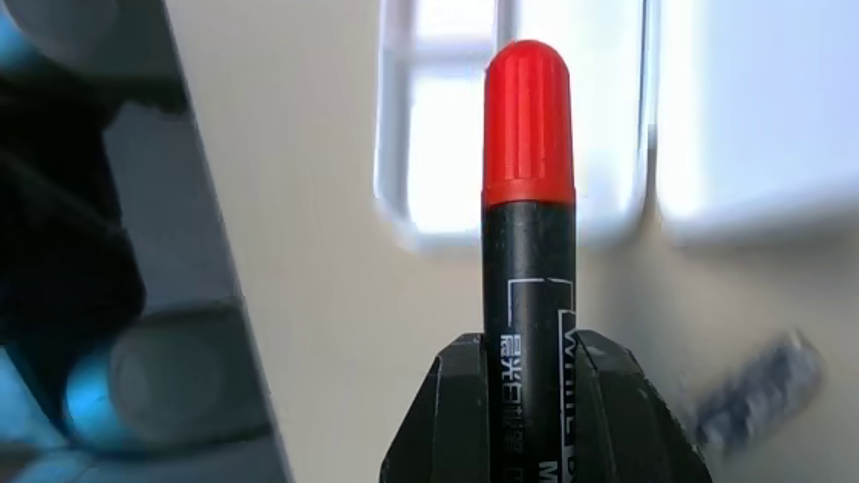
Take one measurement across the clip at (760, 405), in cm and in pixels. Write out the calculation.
Actual size ~ 2.3 cm
Edge pixels: (735, 369), (778, 429)
Size in the image = sqrt((778 - 735)**2 + (429 - 369)**2) = 74 px
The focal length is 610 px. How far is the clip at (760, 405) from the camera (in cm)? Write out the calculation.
Depth = focal length * actual size / size in the image = 610 * 2.3 / 74 = 19.0 cm
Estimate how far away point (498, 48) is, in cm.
20.4
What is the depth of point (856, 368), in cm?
18.7
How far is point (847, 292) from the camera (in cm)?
18.9
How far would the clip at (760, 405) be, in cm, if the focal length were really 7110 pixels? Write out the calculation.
Depth = focal length * actual size / size in the image = 7110 * 2.3 / 74 = 221.0 cm
